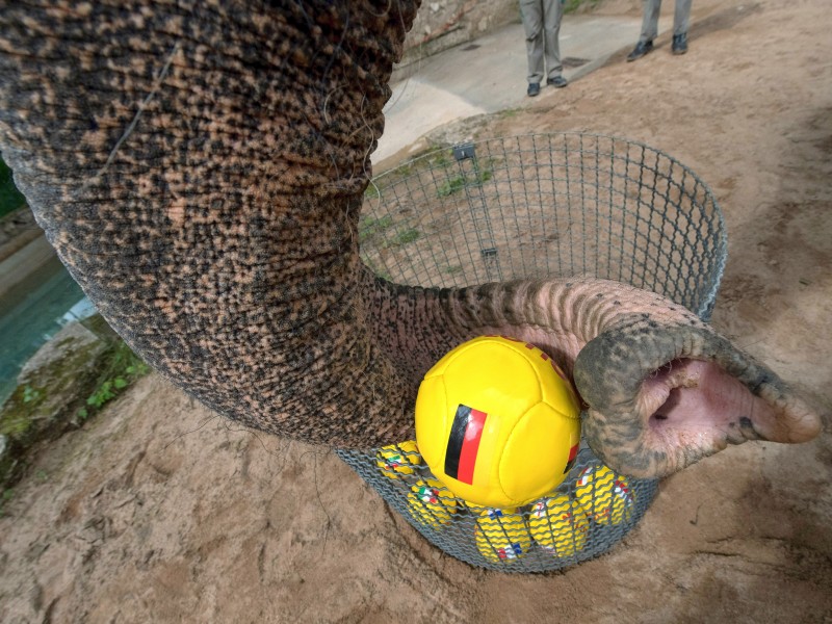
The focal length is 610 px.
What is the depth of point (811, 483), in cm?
102.6
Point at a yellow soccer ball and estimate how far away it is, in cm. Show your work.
Pixel: (497, 421)
Endpoints: (458, 346), (537, 496)
Apparent size = √((537 - 458)² + (496 - 346)²) = 170 px
Actual size ≈ 20.0 cm
Depth = focal length · actual size / apparent size = 610 · 20.0 / 170 = 71.8 cm
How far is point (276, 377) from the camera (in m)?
0.560
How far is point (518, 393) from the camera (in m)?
0.714
